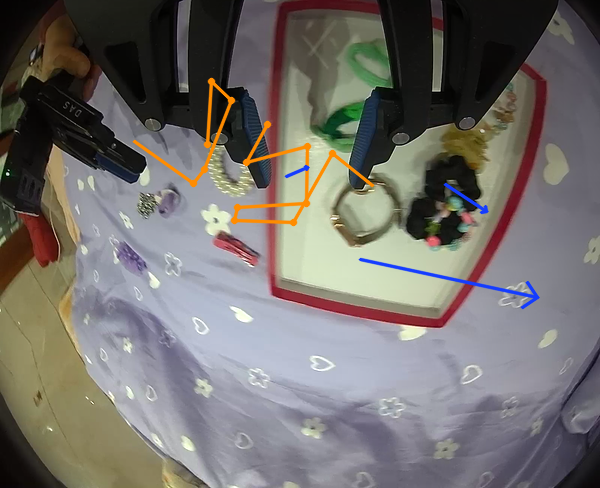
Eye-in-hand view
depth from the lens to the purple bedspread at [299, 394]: 34.4 cm.
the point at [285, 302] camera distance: 28.9 cm.
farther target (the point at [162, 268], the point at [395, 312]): The point at [162, 268].
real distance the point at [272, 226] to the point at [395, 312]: 16.9 cm.
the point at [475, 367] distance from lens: 24.2 cm.
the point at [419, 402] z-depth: 26.9 cm.
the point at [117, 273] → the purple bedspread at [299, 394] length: 58.1 cm.
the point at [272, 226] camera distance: 21.1 cm.
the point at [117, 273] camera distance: 48.6 cm.
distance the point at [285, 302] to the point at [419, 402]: 27.1 cm.
